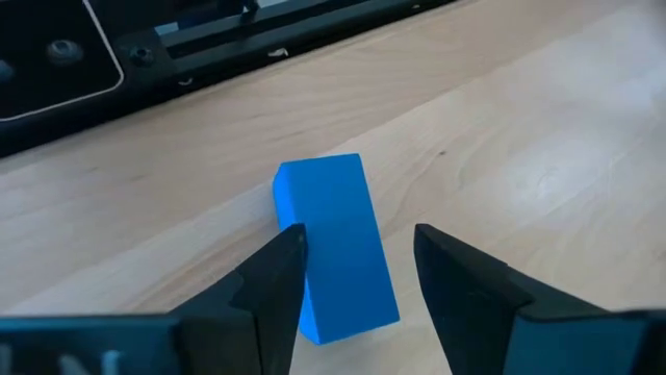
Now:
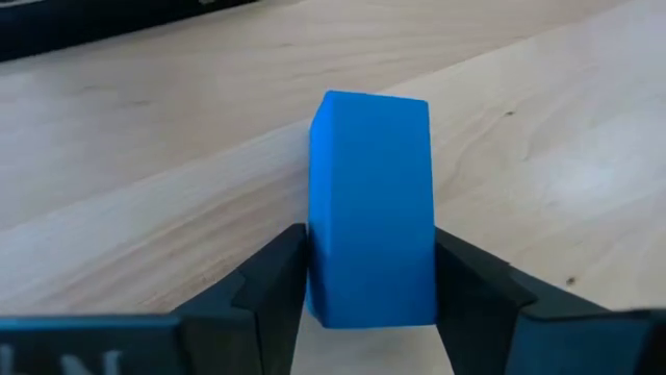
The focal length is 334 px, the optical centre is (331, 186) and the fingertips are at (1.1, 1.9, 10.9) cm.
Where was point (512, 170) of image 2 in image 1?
[450, 199]
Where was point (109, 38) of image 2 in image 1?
[106, 124]
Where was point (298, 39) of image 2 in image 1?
[265, 110]
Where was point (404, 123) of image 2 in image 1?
[345, 176]
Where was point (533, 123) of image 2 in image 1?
[462, 159]
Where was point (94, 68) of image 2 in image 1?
[96, 152]
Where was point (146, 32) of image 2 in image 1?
[139, 116]
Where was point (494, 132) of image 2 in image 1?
[432, 170]
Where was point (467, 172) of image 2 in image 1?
[412, 206]
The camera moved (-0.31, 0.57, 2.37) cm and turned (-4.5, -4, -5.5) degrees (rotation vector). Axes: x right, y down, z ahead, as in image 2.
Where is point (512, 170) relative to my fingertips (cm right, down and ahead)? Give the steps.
Same point in image 1: (450, 199)
Lens distortion: small
Without the rotation = (450, 199) rotated by (4.5, 4, 5.5) degrees = (476, 186)
Disparity in x = 476 - 512 = -36 px
Pixels from centre = 476 - 331 = 145 px
Depth = (focal length * move right - pixels from centre * move ahead) / disparity = (334 * (-0.31) - 145 * 2.37) / (-36) = (-103.54 - 343.65) / (-36) = -447.19 / (-36) = 12.4 cm
Right of the camera = (x - centre x) * depth / focal length = (512 - 331) * 12.4 / 334 = 6.7 cm
Down from the camera = (y - centre y) * depth / focal length = (170 - 186) * 12.4 / 334 = -0.6 cm
From the fingertips = (right, down, depth) - fingertips = (6.7, -0.6, 12.4) - (1.1, 1.9, 10.9) = (5.6, -2.5, 1.5) cm
Is that point where the fingertips would close? no
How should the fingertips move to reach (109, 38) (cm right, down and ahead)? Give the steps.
Same point in image 1: (106, 124)
Lens distortion: small
Without the rotation = (106, 124) rotated by (4.5, 4, 5.5) degrees = (142, 80)
Disparity in y = 80 - 38 = 42 px
Pixels from centre = 80 - 186 = -106 px
Depth = (focal length * move down - pixels from centre * move ahead) / disparity = (334 * 0.57 - (-106) * 2.37) / 42 = (190.38 - (-251.22)) / 42 = 441.6 / 42 = 10.5 cm
Right of the camera: about -7.1 cm
Down from the camera: about -4.8 cm
From the fingertips = (right, down, depth) - fingertips = (-7.1, -4.8, 10.5) - (1.1, 1.9, 10.9) = (-8.2, -6.7, -0.4) cm
Is that point where the fingertips would close? no
